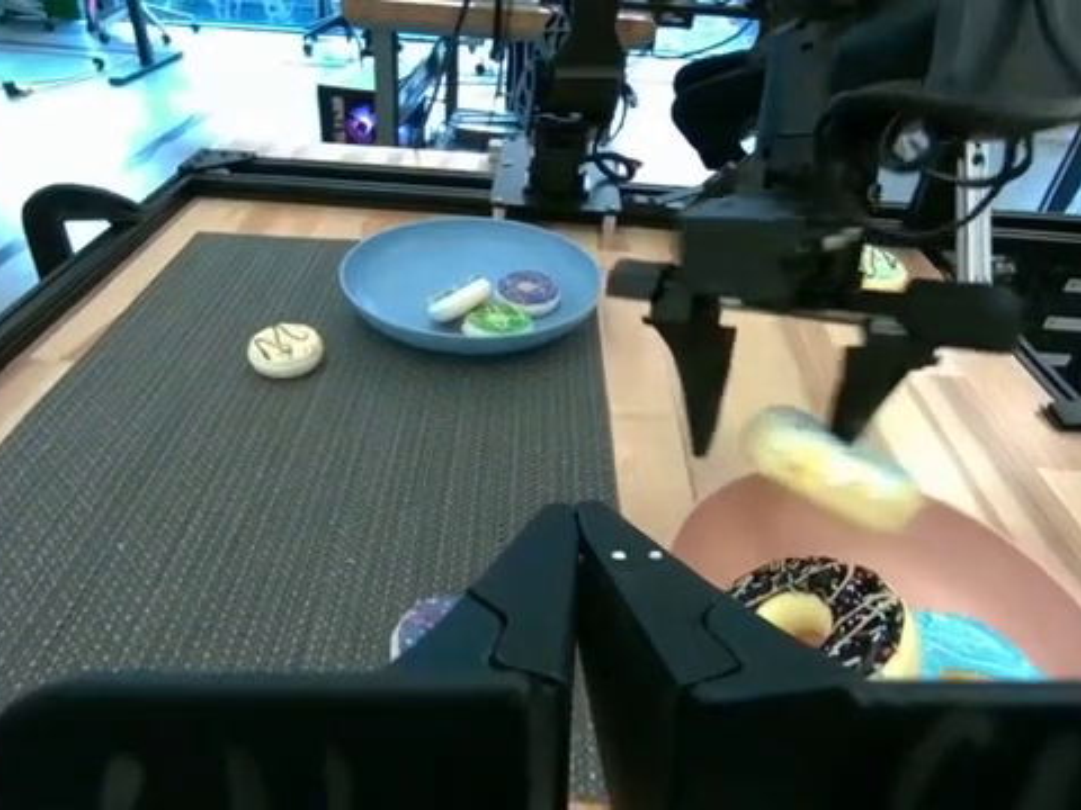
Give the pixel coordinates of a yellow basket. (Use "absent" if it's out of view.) absent
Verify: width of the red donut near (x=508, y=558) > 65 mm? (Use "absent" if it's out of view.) absent
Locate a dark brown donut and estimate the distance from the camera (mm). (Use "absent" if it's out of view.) (x=820, y=608), 293 mm
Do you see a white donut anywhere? yes
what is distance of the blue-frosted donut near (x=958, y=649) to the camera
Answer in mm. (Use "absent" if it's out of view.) 298 mm
